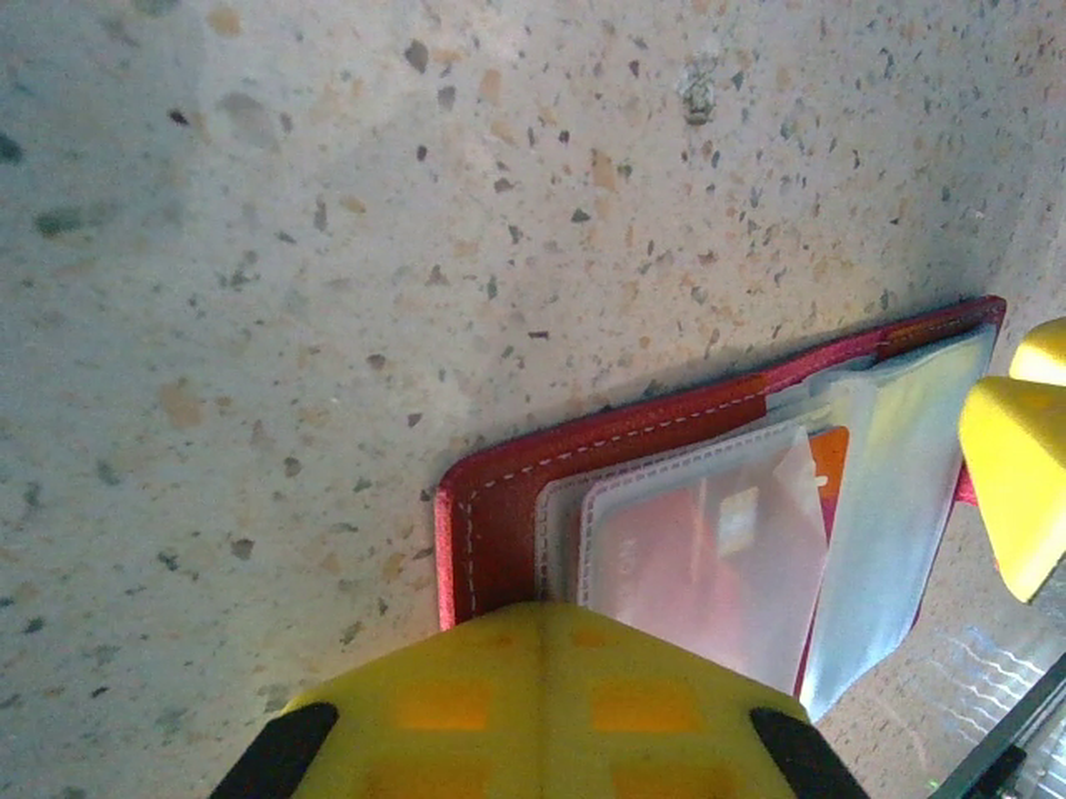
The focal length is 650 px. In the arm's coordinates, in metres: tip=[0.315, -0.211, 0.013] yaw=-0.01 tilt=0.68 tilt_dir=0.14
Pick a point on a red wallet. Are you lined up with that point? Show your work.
Red wallet: pixel (487, 495)
Going straight down, the gripper lands at: (524, 621)
Gap right in the image ≈ -0.007 m
Gap up in the image ≈ 0.026 m
Image right, in the arm's axes = (cos(yaw), sin(yaw)) = (cos(-0.01), sin(-0.01)) = (1.000, -0.010)
Image up, in the arm's axes = (-sin(yaw), cos(yaw)) = (0.010, 1.000)
Move = gap right * image right + gap up * image up = -0.007 * (1.000, -0.010) + 0.026 * (0.010, 1.000) = (-0.007, 0.026) m
Target = tip + move = (0.315, -0.211) + (-0.007, 0.026) = (0.308, -0.185) m
Length of the move = sqrt((-0.007)^2 + 0.026^2) = 0.027 m
Lined up (within 0.02 m)? 0.027 >= 0.02, so no
